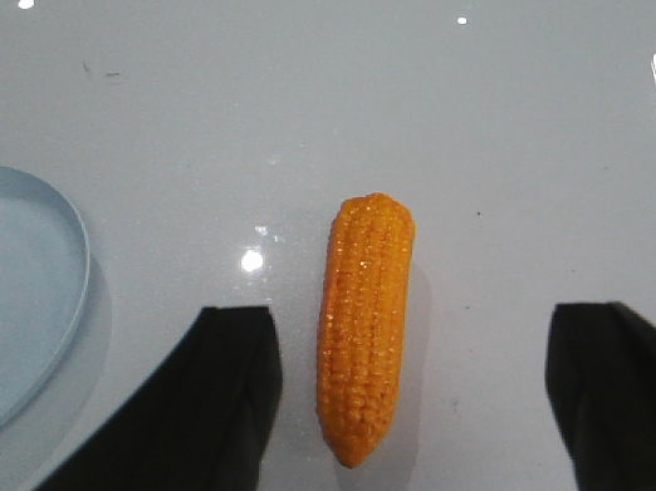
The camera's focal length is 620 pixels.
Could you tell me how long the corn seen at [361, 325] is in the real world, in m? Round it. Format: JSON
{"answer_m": 0.13}
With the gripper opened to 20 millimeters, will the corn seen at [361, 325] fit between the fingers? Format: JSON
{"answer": false}
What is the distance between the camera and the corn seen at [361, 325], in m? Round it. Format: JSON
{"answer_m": 0.29}
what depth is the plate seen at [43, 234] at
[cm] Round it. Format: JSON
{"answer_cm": 36}
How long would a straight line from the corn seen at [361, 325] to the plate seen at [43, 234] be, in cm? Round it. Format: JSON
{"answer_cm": 20}
